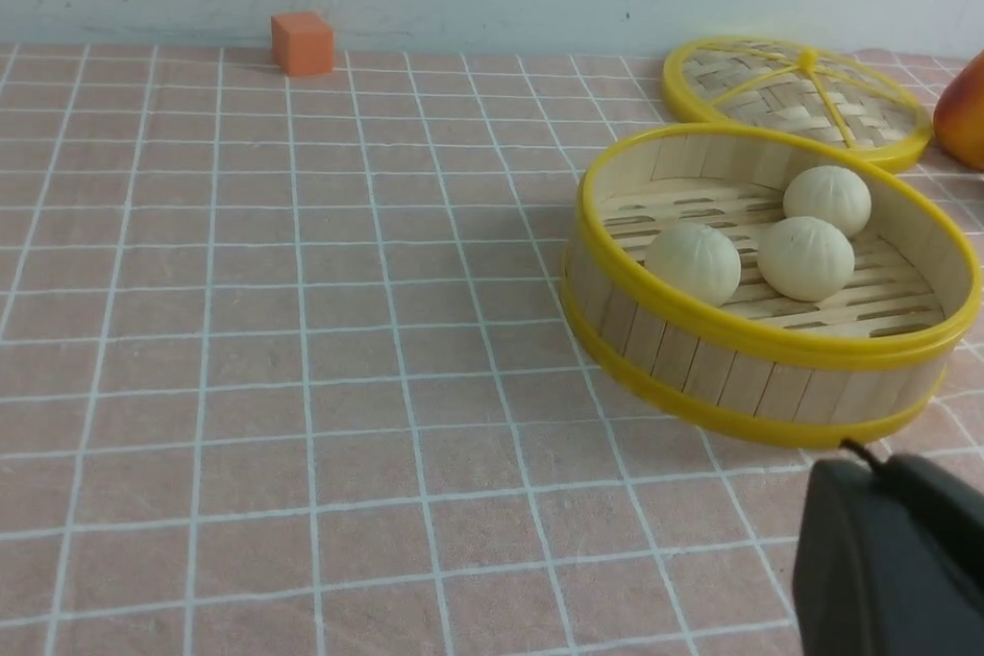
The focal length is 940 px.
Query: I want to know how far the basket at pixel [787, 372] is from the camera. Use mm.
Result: 438 millimetres.
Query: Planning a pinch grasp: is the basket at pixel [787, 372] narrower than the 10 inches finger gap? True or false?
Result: True
